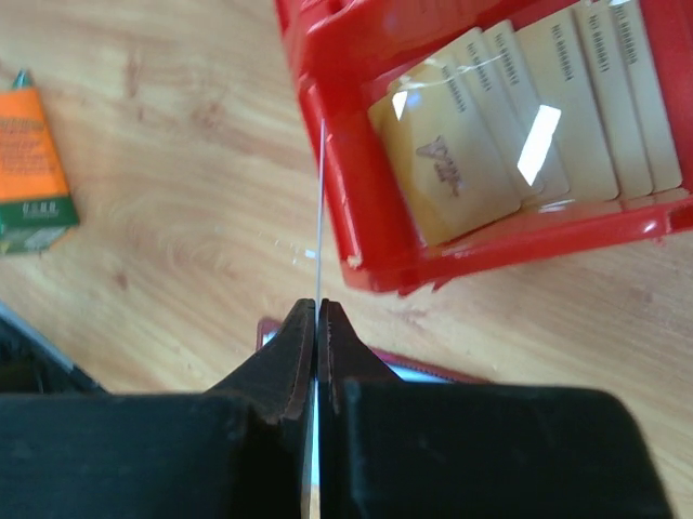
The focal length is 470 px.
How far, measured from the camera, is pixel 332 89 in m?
0.238

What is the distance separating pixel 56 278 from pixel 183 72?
25.6 centimetres

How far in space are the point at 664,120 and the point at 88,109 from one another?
1.330ft

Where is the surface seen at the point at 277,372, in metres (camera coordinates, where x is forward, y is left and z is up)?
(0.086, 0.013, -0.021)

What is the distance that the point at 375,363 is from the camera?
9.4 cm

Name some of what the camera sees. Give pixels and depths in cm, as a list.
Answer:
- green-and-orange small box (2, 168): 36.5 cm

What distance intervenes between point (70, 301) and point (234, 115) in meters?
0.267

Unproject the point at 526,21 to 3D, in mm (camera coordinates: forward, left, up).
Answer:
(218, -83, 110)

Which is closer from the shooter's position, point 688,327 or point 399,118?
point 688,327

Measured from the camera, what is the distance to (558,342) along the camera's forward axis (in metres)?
0.235

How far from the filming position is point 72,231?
417 millimetres

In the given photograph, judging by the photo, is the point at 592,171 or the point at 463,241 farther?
the point at 463,241

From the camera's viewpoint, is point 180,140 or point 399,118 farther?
point 180,140

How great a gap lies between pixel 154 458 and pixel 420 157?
23.4 cm

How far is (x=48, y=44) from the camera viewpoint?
39.8 cm

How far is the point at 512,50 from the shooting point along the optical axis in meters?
0.218

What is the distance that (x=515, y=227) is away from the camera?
0.206 metres

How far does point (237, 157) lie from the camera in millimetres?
314
